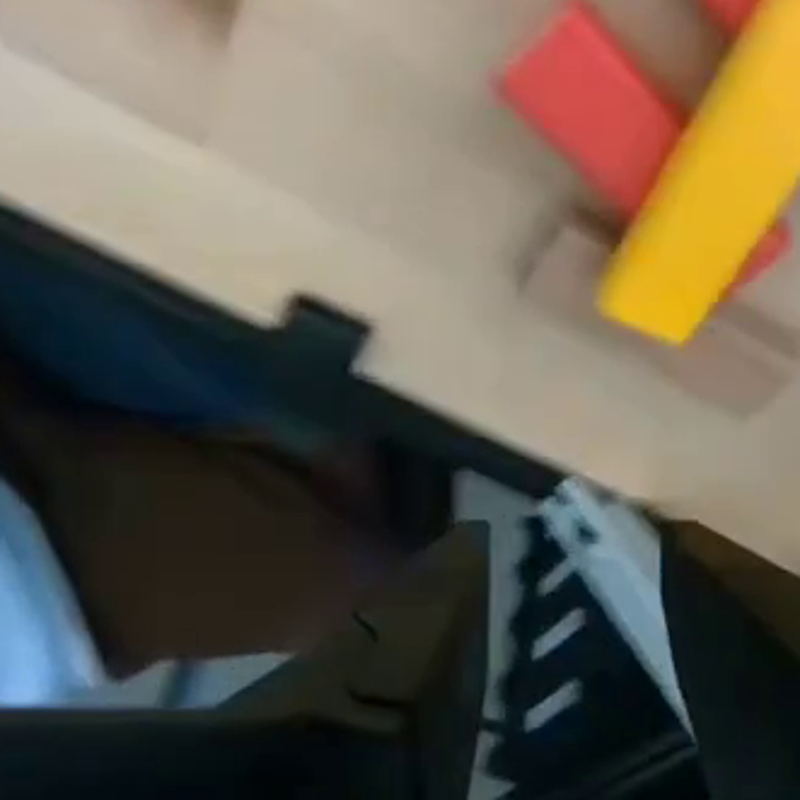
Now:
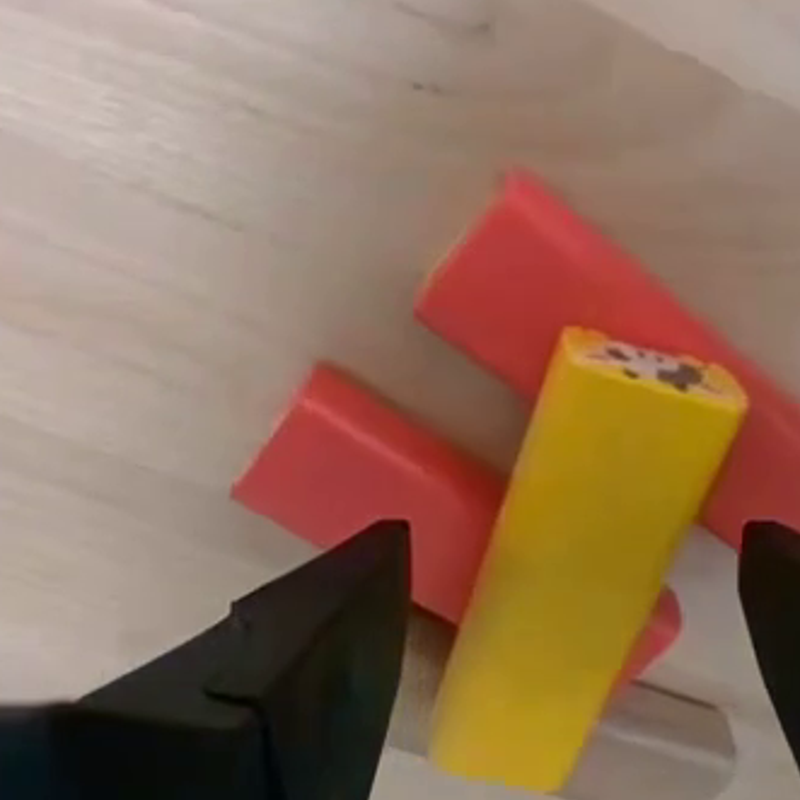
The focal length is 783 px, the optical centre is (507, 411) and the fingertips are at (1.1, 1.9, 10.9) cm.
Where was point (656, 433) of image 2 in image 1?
out of view
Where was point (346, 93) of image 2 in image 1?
out of view
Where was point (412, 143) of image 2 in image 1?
out of view
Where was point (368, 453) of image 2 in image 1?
[606, 61]
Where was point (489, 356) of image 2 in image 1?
out of view
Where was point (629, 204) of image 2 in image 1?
out of view
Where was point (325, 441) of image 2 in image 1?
[576, 44]
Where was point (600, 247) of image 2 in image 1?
out of view
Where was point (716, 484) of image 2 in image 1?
out of view
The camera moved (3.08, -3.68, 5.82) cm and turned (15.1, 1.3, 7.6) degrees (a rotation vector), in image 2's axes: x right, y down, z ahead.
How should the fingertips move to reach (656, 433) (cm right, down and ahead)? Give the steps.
In image 1: out of view, so can't triangulate
Depth by eye ≈ 10.0 cm
Right of the camera = (x - centre x) * depth / focal length = (656 - 507) * 10.0 / 783 = 1.9 cm
Down from the camera = (y - centre y) * depth / focal length = (433 - 411) * 10.0 / 783 = 0.3 cm
Offset = (right, down, depth) - fingertips = (1.9, 0.3, 10.0) - (1.1, 1.9, 10.9) = (0.8, -1.6, -0.9) cm
Is that point where the fingertips would close? maybe
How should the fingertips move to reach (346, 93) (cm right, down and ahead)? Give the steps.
In image 1: out of view, so can't triangulate
Depth by eye ≈ 10.8 cm
Right of the camera = (x - centre x) * depth / focal length = (346 - 507) * 10.8 / 783 = -2.2 cm
Down from the camera = (y - centre y) * depth / focal length = (93 - 411) * 10.8 / 783 = -4.4 cm
Offset = (right, down, depth) - fingertips = (-2.2, -4.4, 10.8) - (1.1, 1.9, 10.9) = (-3.3, -6.3, -0.1) cm
Is that point where the fingertips would close? no
